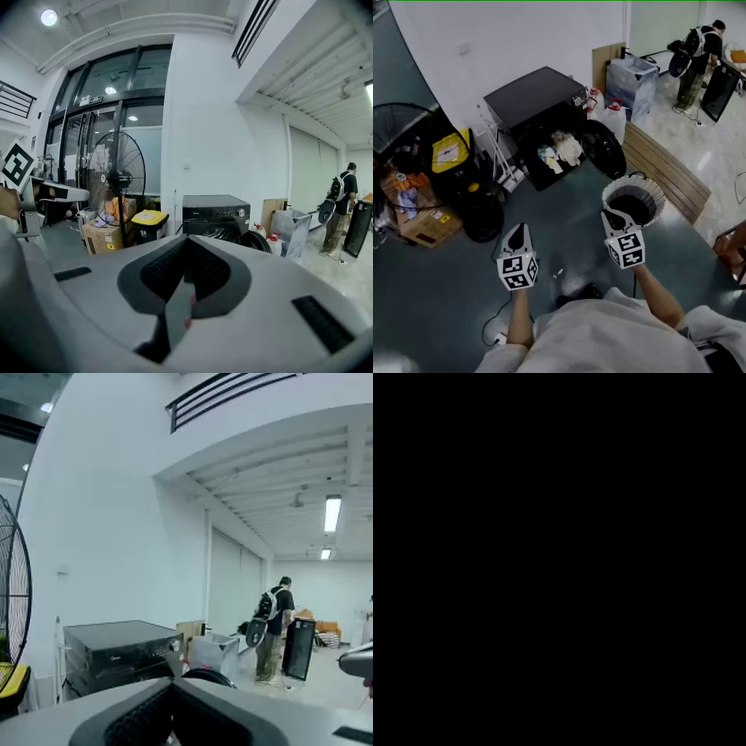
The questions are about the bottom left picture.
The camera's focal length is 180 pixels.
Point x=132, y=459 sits 1.74 m from the camera.
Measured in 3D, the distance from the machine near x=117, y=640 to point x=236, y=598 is 3.58 m.
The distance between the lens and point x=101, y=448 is 1.46 m.
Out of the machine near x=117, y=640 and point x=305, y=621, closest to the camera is the machine near x=117, y=640.
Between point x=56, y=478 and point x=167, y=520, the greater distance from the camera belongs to point x=167, y=520.
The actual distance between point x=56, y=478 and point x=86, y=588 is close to 0.89 m.
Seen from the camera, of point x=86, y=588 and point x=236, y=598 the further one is point x=236, y=598.
